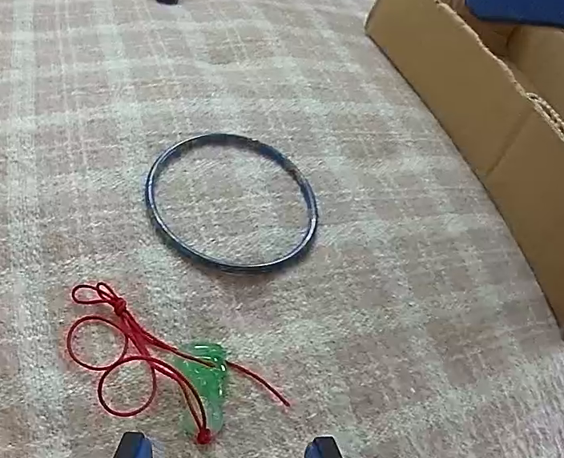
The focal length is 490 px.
In the comparison between point x=193, y=180 and point x=167, y=311, the closer to the camera is point x=167, y=311.
Measured from the camera, point x=242, y=20 is 29.4 centimeters away.
Judging by eye, point x=270, y=20 is 30.4 centimeters from the camera.
The depth of point x=279, y=34 is 29.5 centimeters.
Point x=276, y=228 is at a depth of 19.5 centimeters.
The distance between the lens and point x=399, y=436 is 15.8 centimeters.
distance from point x=270, y=20 to point x=279, y=34 is roughly 1.7 centimeters
